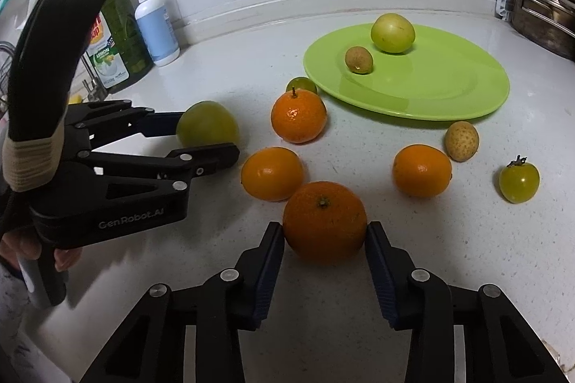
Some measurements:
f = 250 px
Q1. If tape were laid horizontally from the left edge of the picture, which would it reach only using more tape, the white-blue bottle @ 151,15 or the orange @ 324,217?
A1. The orange.

Q2. Would pushing the white-blue bottle @ 151,15 away from the orange @ 324,217 send it rightward in this image?
A2. No.

Q3. If you pan a magnifier downward starting at the photo's top edge, which of the orange @ 324,217 or the white-blue bottle @ 151,15 does it pass over first?
A3. The white-blue bottle.

